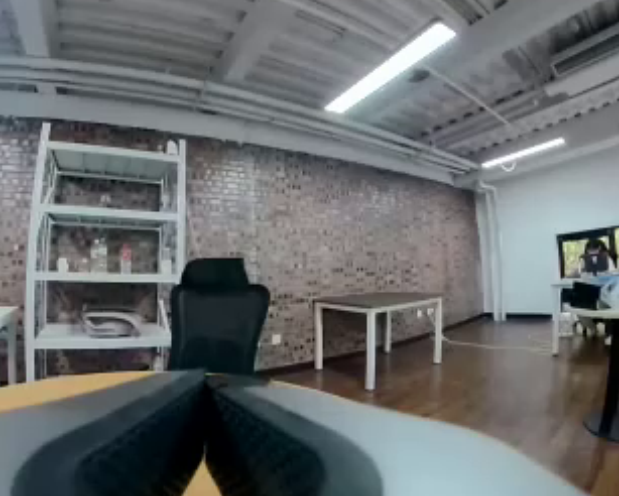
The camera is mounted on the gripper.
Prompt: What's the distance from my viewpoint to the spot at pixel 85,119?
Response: 1.93 m.

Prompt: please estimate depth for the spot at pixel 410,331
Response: 4.18 m.

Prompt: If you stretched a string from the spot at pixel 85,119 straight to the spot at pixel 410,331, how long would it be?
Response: 4.41 m.

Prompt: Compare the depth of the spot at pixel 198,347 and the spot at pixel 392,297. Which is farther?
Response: The spot at pixel 392,297.

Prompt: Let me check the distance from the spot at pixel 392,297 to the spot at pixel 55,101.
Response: 3.68 m.

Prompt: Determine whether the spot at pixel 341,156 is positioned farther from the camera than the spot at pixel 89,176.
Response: Yes.

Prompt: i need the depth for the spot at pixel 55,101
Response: 1.78 m.

